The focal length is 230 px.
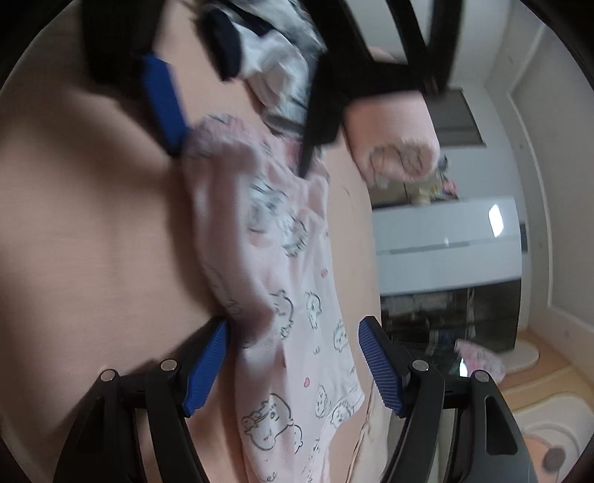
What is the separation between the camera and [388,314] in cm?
194.0

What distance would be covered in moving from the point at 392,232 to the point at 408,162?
0.93 metres

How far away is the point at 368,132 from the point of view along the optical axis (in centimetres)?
76.8

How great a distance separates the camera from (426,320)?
5.884 feet

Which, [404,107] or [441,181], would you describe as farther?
[441,181]

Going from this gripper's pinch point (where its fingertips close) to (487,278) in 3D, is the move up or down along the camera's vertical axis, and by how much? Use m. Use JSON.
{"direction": "down", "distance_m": 0.161}

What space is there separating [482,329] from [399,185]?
5.275 feet

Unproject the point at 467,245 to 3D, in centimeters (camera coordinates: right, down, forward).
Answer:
(152.2, -10.7, 159.4)

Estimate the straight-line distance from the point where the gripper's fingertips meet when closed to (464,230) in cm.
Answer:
210.5

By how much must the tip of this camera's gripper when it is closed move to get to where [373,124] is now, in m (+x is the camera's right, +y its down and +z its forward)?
(0.297, -0.548, 0.605)

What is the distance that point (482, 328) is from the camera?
1552 mm

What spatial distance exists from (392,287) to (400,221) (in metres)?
0.59

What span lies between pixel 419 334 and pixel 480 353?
663mm

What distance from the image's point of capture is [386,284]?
1923 mm

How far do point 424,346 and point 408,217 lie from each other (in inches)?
47.73

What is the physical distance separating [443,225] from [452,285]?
1.776 feet

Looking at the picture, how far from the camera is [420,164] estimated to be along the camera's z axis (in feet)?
3.30

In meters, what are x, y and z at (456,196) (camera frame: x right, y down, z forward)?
(1.507, -0.568, 1.703)

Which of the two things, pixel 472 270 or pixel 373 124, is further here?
pixel 472 270

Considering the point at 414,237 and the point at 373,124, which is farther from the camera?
the point at 414,237

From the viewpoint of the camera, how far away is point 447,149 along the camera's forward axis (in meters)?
1.81

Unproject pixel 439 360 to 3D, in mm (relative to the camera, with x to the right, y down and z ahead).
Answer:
(1384, 995, 1707)

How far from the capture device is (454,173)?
179.2 cm

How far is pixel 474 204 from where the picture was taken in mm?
1546
